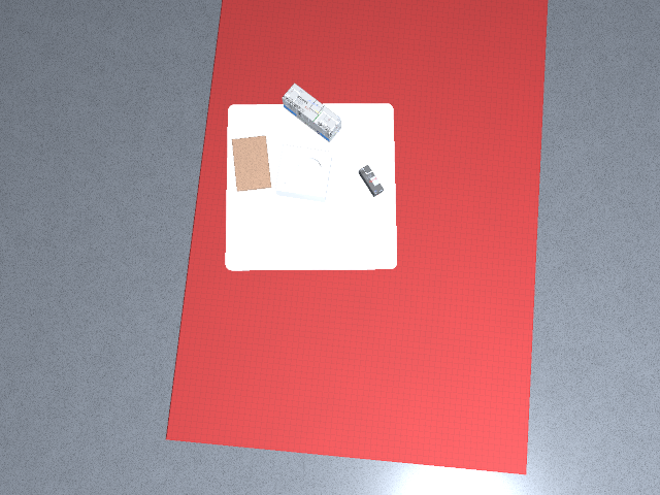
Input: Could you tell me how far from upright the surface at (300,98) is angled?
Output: about 90 degrees
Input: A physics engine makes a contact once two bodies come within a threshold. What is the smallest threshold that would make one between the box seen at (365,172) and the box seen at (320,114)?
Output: about 0.074 m
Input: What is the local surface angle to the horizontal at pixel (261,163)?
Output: about 0 degrees
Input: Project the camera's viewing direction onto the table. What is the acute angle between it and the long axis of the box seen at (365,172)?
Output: about 32 degrees
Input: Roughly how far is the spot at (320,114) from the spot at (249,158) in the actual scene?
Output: about 0.143 m
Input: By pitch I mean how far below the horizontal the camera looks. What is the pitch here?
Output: about 82 degrees
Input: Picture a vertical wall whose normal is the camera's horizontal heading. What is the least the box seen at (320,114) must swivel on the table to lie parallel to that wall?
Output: about 39 degrees
